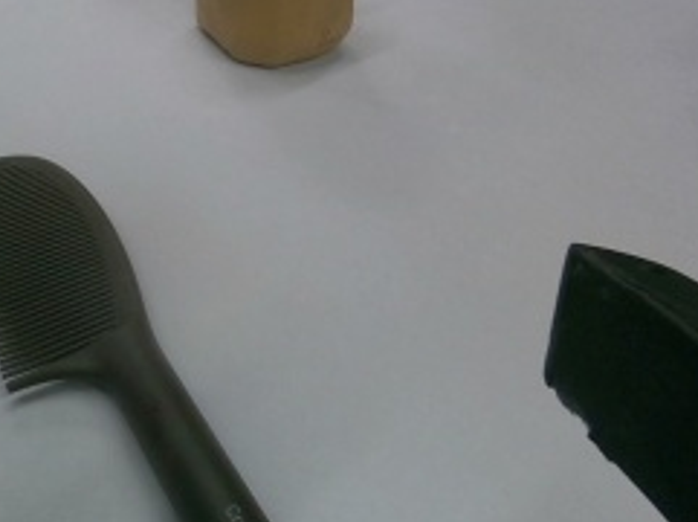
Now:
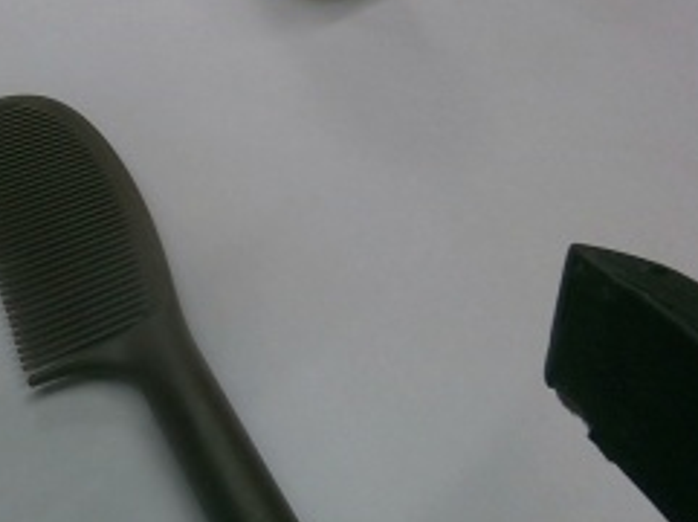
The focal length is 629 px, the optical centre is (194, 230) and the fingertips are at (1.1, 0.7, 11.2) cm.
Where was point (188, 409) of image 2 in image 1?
[156, 411]
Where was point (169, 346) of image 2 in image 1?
[138, 355]
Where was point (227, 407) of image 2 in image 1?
[193, 408]
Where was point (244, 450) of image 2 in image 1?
[207, 442]
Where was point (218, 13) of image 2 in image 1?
[191, 85]
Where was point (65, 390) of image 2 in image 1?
[41, 396]
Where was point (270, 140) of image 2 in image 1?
[238, 185]
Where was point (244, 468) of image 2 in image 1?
[207, 457]
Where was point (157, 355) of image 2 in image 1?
[126, 363]
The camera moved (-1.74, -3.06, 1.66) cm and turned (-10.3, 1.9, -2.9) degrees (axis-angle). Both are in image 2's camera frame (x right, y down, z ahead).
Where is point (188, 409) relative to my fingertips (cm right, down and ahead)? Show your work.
Same point in image 1: (156, 411)
Lens distortion: small
With the camera's turn undone = (156, 411) rotated by (10.3, -1.9, 2.9) degrees = (131, 291)
Parallax in y = 291 - 409 = -118 px
Pixels from centre = 291 - 230 = 61 px
Depth = (focal length * move down - pixels from centre * move ahead) / parallax = (629 * (-3.06) - 61 * 1.66) / (-118) = (-1924.74 - 101.26) / (-118) = -2026 / (-118) = 17.2 cm
Right of the camera = (x - centre x) * depth / focal length = (188 - 194) * 17.2 / 629 = -0.2 cm
Down from the camera = (y - centre y) * depth / focal length = (409 - 230) * 17.2 / 629 = 4.9 cm
From the fingertips = (right, down, depth) - fingertips = (-0.2, 4.9, 17.2) - (1.1, 0.7, 11.2) = (-1.3, 4.2, 6.0) cm
Between the fingers? no
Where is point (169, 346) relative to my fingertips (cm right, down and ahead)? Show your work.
Same point in image 1: (138, 355)
Lens distortion: small
With the camera's turn undone = (138, 355) rotated by (10.3, -1.9, 2.9) degrees = (115, 237)
Parallax in y = 237 - 346 = -109 px
Pixels from centre = 237 - 230 = 7 px
Depth = (focal length * move down - pixels from centre * move ahead) / parallax = (629 * (-3.06) - 7 * 1.66) / (-109) = (-1924.74 - 11.62) / (-109) = -1936.36 / (-109) = 17.8 cm
Right of the camera = (x - centre x) * depth / focal length = (169 - 194) * 17.8 / 629 = -0.7 cm
Down from the camera = (y - centre y) * depth / focal length = (346 - 230) * 17.8 / 629 = 3.3 cm
From the fingertips = (right, down, depth) - fingertips = (-0.7, 3.3, 17.8) - (1.1, 0.7, 11.2) = (-1.8, 2.6, 6.6) cm
Between the fingers? no
